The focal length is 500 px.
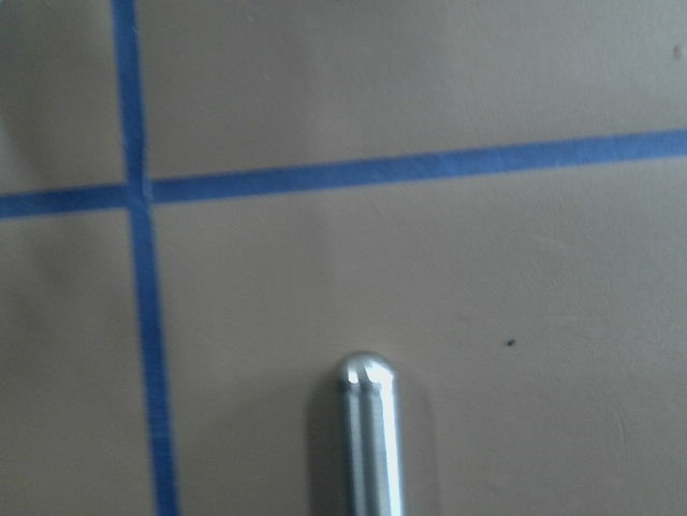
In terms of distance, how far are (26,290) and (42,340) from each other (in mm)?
21

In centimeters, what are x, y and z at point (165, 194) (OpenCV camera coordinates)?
(-6.9, -2.6, 19.4)

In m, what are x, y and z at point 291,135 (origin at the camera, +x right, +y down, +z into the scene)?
(-0.020, -0.048, 0.191)

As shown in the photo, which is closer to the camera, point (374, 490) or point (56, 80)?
point (374, 490)

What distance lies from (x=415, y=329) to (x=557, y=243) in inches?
2.38

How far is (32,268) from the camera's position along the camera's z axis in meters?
0.197

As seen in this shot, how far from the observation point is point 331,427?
187mm

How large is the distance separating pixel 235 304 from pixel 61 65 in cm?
11.9

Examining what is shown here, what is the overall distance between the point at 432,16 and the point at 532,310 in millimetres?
116

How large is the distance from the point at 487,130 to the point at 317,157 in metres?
0.064

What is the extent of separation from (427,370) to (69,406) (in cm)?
14.0

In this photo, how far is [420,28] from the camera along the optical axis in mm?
188

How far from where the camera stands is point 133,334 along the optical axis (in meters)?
0.194

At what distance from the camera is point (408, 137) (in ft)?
0.615

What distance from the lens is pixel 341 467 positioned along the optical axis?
0.185m

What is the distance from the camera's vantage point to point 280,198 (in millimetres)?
191

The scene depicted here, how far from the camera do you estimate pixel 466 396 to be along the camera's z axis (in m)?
0.184

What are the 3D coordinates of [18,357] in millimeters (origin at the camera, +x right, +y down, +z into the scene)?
(-129, 38, 197)

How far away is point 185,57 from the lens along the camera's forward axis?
0.638 feet
